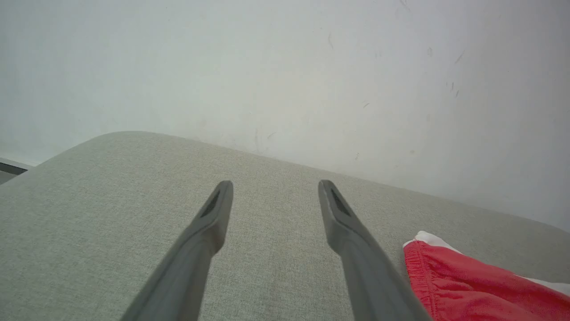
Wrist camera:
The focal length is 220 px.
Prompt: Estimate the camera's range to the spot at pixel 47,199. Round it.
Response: 24 cm or so.

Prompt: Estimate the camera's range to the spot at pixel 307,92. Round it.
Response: 50 cm or so.

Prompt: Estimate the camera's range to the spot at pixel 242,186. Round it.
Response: 32 cm or so.

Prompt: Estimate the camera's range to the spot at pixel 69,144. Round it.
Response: 64 cm or so.

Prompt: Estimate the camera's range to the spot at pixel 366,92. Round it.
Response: 48 cm or so.

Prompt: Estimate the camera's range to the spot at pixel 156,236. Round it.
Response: 22 cm or so.

